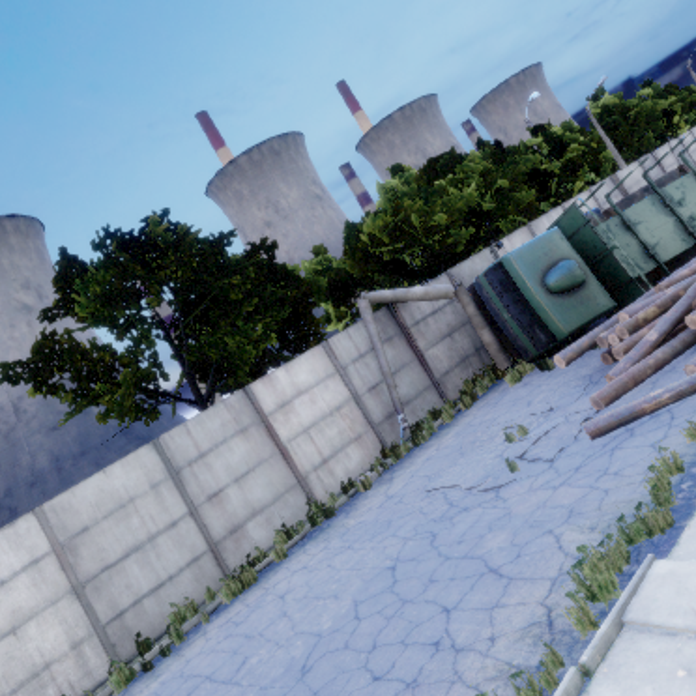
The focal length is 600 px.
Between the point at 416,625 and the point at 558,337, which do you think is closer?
the point at 416,625

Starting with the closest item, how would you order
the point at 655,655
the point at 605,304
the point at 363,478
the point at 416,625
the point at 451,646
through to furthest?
1. the point at 655,655
2. the point at 451,646
3. the point at 416,625
4. the point at 363,478
5. the point at 605,304

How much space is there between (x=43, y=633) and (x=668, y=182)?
2168 cm

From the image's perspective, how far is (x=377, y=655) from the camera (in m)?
8.02

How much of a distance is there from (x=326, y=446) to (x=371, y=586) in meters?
6.76

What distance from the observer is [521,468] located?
1146 centimetres

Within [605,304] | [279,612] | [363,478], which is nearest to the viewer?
[279,612]

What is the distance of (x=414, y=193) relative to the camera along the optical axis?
26.0m

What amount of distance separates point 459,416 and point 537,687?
12.0 meters

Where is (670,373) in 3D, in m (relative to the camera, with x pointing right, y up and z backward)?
(6.01, -0.43, -12.22)

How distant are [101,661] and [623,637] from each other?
10.3 meters

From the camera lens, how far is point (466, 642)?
7.33m

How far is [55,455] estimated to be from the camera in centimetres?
7618

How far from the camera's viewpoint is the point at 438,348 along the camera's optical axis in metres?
19.8

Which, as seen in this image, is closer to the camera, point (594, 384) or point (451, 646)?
point (451, 646)

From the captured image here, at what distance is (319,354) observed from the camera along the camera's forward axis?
17.4 m

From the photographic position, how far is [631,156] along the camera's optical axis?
5442cm

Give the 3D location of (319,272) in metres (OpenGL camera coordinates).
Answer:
(-2.69, 6.46, -50.18)

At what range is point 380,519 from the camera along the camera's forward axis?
1288 cm

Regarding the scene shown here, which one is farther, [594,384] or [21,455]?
[21,455]

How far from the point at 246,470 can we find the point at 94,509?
3798 mm

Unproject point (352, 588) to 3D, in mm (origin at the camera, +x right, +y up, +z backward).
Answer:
(3, -3968, -10332)

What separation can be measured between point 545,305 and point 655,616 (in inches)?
469
